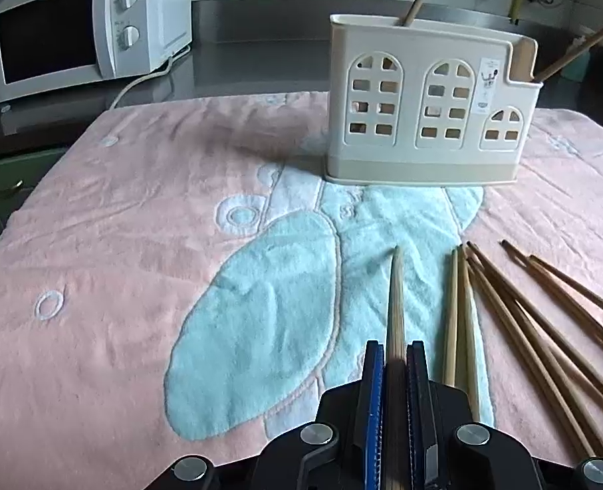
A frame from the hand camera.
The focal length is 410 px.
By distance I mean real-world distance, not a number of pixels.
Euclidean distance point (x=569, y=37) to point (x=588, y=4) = 128 millimeters
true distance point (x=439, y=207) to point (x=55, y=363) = 322 millimeters
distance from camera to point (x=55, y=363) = 221 millimeters
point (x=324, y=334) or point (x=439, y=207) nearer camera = point (x=324, y=334)
